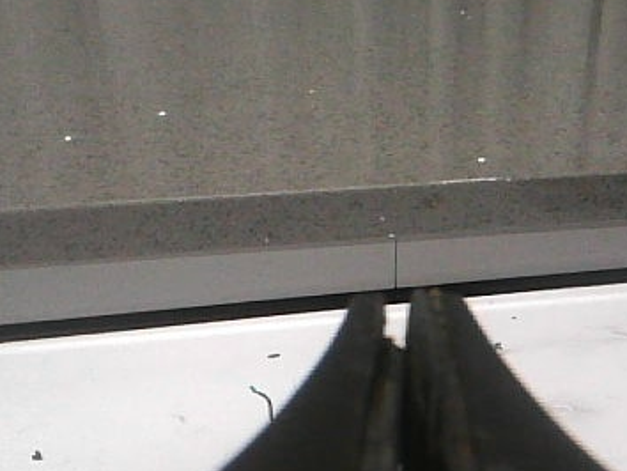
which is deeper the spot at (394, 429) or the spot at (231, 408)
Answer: the spot at (231, 408)
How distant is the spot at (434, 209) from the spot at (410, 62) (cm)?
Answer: 26.6 cm
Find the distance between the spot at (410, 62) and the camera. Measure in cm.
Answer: 81.0 cm
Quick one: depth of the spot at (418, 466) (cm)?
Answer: 9.9 cm
